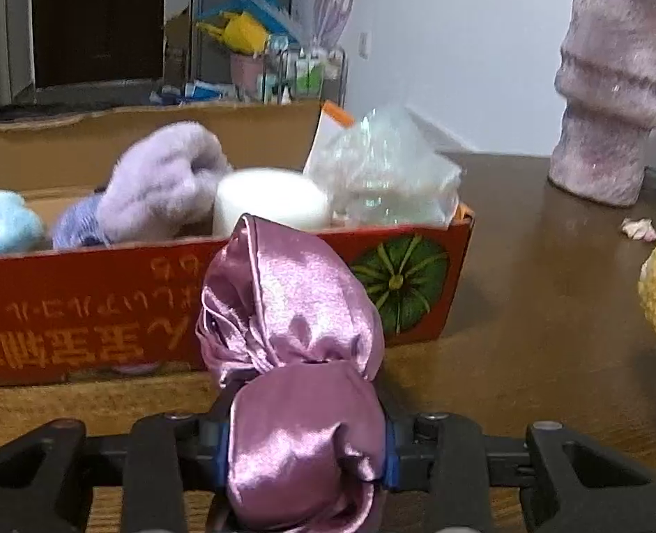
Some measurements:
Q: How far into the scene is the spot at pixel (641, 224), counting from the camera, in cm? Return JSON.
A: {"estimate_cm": 42}
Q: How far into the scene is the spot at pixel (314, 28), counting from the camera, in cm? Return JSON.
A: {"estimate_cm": 227}
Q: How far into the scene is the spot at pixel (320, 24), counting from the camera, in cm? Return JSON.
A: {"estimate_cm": 218}
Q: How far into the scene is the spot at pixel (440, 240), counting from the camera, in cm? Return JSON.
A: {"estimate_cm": 24}
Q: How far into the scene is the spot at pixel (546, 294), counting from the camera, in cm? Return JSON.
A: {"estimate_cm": 33}
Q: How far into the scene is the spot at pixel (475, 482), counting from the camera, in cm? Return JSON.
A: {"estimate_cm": 8}
